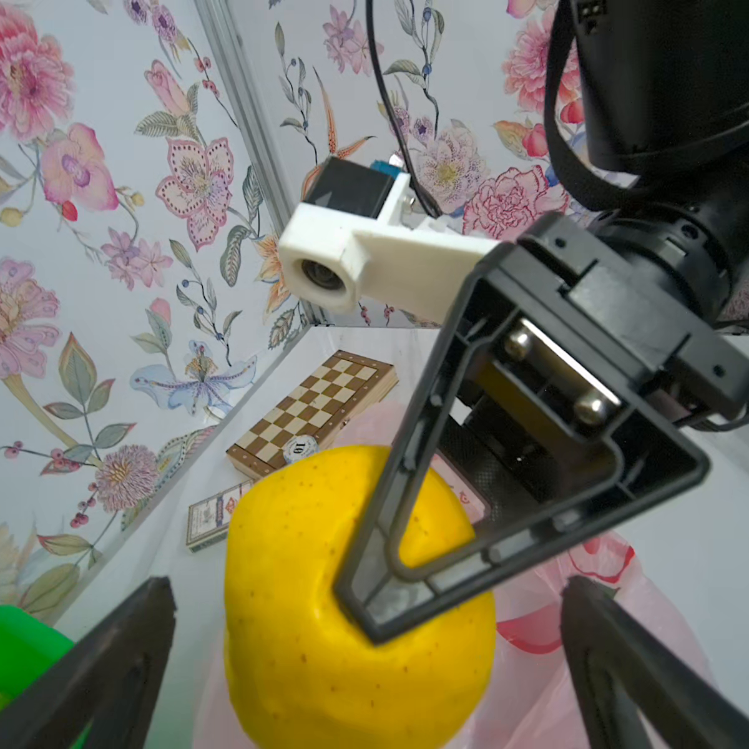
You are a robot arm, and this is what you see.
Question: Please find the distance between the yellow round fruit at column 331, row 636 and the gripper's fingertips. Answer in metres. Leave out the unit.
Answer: 0.009

